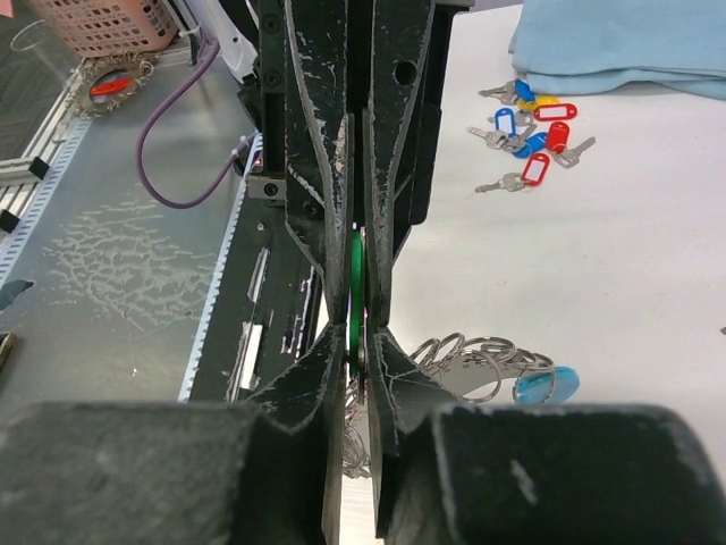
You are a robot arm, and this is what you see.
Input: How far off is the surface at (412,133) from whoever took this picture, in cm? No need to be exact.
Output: The depth of the surface at (412,133) is 17 cm.
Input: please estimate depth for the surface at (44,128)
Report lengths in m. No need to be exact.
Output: Relative to the camera, the surface at (44,128) sits at a depth of 0.79 m.
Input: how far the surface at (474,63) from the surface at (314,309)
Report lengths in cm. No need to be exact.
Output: Going straight from the surface at (474,63) to the surface at (314,309) covers 41 cm.
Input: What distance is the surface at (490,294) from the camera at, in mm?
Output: Along the camera's viewing axis, the surface at (490,294) is 437 mm out.
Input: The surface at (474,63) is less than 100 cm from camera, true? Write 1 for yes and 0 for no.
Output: 1
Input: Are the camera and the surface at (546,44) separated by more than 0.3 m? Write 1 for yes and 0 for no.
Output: 1
